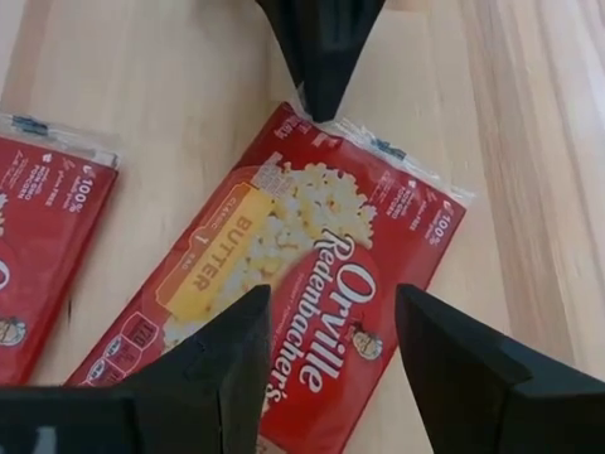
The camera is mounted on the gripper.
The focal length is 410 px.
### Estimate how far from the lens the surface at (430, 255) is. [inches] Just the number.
7.1

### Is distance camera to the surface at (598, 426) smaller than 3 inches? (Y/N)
Y.

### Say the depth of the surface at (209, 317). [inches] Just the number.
6.4

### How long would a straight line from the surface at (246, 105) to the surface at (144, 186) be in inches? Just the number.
2.6

